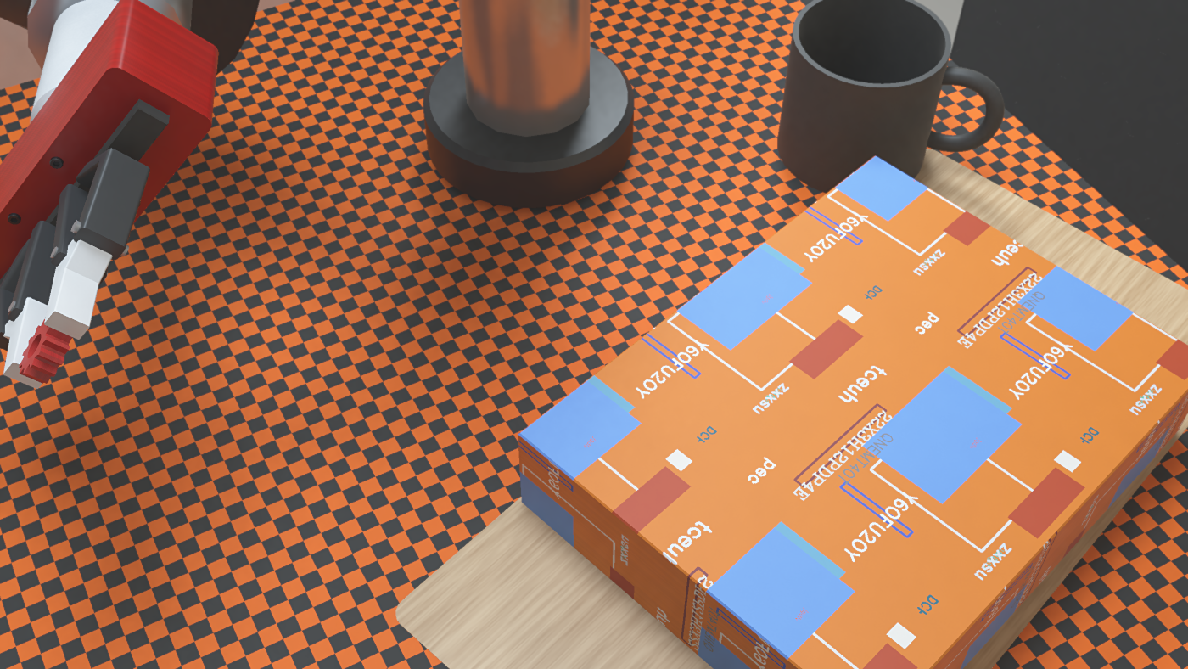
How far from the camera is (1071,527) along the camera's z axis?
2.038ft

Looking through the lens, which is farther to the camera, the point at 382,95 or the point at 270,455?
the point at 382,95

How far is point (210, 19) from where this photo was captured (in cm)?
70.1

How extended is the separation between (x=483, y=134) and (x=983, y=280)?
285mm

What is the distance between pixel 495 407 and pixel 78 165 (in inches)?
9.57

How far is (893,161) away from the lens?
793mm

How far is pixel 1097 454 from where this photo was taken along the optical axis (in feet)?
2.055

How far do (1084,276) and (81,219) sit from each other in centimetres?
52.2

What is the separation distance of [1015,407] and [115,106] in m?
0.405

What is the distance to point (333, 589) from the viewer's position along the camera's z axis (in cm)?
64.4

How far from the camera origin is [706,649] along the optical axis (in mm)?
613

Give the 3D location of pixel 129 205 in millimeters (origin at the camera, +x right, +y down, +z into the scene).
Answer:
(-172, -48, 524)

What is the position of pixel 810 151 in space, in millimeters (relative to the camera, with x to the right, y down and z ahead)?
(122, -103, 799)

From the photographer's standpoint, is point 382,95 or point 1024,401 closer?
point 1024,401

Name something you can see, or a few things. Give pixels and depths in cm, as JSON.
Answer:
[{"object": "gear", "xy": [44, 353], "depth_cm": 49.6}]

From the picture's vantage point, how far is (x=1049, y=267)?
0.700 metres

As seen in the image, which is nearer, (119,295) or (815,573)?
(815,573)

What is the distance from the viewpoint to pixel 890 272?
2.286 feet
